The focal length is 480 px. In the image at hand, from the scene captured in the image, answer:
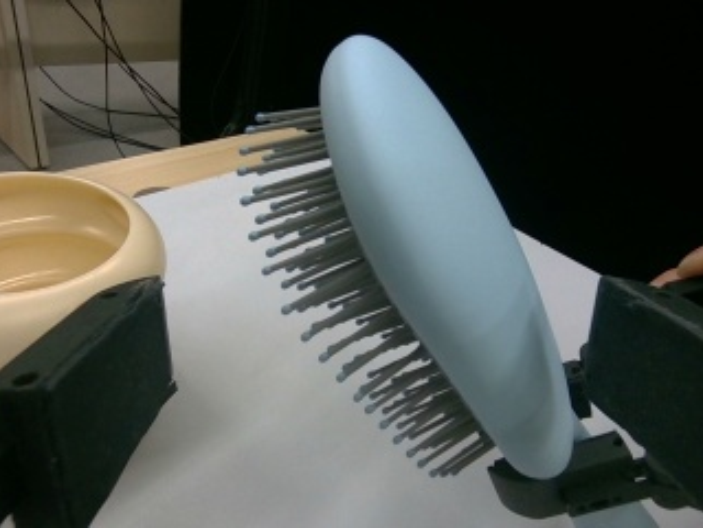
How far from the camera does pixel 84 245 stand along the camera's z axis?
22.8 cm

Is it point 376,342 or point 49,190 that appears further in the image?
point 376,342

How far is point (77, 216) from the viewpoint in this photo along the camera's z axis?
221 mm

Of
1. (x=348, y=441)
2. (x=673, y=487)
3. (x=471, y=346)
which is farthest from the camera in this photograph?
(x=348, y=441)

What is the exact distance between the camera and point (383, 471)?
0.244 metres

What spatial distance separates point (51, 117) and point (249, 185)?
69.09 inches

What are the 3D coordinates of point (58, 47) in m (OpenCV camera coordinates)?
(-0.864, -0.638, 1.375)

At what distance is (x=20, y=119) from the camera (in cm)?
145.9

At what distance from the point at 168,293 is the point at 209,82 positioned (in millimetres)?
1264

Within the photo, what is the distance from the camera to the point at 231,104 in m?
1.433

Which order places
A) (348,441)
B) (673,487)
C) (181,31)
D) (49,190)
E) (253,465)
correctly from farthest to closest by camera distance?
(181,31), (348,441), (253,465), (49,190), (673,487)

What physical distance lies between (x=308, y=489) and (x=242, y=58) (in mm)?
1316

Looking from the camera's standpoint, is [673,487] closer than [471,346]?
No

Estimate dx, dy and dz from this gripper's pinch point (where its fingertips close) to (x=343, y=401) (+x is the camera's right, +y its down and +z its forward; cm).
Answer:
(-1.1, 7.1, 16.0)

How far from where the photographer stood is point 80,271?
23.2 centimetres

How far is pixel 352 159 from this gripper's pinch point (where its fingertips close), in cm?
3.5

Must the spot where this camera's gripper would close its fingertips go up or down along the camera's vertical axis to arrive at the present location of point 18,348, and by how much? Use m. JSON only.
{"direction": "down", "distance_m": 0.020}

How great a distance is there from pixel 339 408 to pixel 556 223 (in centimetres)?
93.9

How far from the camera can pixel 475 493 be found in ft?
0.813

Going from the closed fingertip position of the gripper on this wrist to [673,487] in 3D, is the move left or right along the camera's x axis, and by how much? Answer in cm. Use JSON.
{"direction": "right", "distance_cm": 8.1}

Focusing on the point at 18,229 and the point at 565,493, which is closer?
the point at 565,493

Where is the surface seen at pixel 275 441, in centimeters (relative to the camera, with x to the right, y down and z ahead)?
(-3.9, 9.1, 24.4)

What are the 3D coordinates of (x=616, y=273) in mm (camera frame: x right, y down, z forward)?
(571, 21, 1037)

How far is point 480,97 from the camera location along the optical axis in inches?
42.14

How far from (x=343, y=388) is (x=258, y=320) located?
72 millimetres

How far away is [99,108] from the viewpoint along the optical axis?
75.11 inches

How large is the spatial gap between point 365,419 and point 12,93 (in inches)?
65.51
